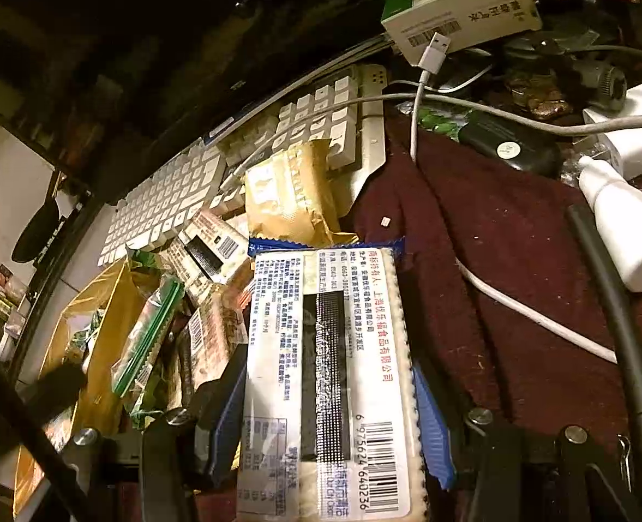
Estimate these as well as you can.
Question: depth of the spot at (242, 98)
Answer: 313 mm.

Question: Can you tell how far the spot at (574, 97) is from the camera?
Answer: 111 mm.

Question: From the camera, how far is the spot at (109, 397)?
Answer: 212 mm.

